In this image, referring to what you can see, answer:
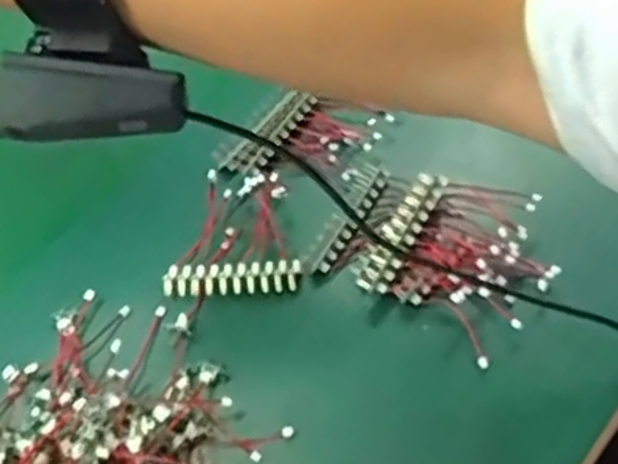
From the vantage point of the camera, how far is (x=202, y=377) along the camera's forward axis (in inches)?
17.63

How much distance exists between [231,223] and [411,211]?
10.8 cm

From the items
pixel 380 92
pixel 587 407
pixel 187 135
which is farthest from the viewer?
pixel 187 135

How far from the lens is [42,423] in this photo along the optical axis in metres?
0.427

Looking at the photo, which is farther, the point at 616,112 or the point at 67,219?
the point at 67,219

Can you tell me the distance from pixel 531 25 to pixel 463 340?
0.721ft

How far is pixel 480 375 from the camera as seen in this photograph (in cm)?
43.7

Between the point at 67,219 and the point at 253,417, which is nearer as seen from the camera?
the point at 253,417

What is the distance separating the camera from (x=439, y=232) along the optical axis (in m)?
0.455

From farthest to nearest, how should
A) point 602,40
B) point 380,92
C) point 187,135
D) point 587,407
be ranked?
point 187,135, point 587,407, point 380,92, point 602,40

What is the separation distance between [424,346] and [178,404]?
12.7 cm

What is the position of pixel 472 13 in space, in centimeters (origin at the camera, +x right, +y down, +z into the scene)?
(5.5, -7.2, 26.8)

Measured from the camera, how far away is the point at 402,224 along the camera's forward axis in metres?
0.458

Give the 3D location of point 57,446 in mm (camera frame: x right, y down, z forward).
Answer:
(-114, 96, 416)

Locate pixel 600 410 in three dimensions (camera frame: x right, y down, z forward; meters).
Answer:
(0.150, 0.091, 0.433)

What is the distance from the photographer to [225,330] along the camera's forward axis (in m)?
0.463

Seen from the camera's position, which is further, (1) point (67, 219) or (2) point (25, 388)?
(1) point (67, 219)

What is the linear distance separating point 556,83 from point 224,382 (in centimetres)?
25.6

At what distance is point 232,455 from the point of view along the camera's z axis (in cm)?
43.3

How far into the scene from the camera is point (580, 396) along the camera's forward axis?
17.03 inches

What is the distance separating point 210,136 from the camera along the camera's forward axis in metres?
0.633

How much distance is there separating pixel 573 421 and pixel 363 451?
0.356ft

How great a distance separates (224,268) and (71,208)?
23.0 cm
